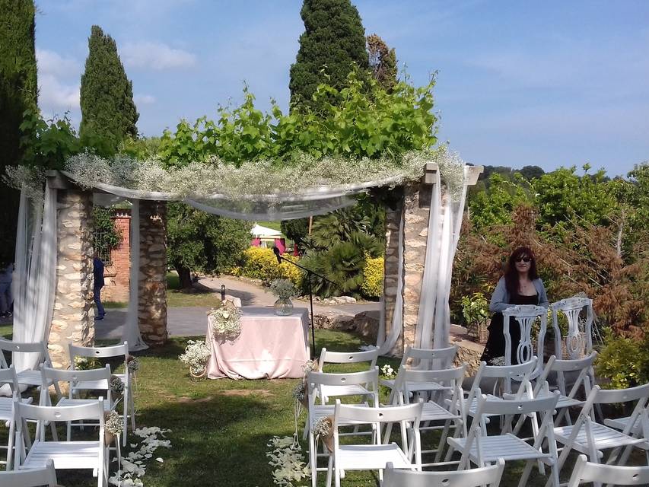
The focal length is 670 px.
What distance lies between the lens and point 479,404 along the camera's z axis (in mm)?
3657

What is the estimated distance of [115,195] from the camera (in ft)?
28.1

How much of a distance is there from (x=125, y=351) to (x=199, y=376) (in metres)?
2.70

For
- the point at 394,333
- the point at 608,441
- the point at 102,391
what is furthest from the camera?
the point at 394,333

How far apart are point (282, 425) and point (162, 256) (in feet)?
16.0

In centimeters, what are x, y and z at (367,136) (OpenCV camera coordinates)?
(47, -117, 738)

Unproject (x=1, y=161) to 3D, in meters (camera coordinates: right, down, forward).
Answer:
(-5.14, -1.30, 10.65)

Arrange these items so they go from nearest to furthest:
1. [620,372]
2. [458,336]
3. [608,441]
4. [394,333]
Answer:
[608,441], [620,372], [394,333], [458,336]

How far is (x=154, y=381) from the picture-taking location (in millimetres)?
7852

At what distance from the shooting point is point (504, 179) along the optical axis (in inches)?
581

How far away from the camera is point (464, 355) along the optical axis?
813cm

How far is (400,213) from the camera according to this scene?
8.92 m

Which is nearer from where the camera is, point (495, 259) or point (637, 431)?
point (637, 431)

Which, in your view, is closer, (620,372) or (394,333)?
(620,372)

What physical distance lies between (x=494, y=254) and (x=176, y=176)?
442cm

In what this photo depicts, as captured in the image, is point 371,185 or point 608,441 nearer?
point 608,441

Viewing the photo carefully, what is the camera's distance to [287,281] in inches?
328

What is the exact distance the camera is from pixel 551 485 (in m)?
3.94

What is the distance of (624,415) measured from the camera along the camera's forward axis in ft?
17.9

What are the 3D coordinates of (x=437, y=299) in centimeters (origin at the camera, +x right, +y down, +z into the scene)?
(121, 60, 723)

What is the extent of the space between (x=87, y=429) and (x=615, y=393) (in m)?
4.25

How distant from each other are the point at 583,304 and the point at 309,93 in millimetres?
17477

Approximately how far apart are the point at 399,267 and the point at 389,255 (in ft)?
3.61
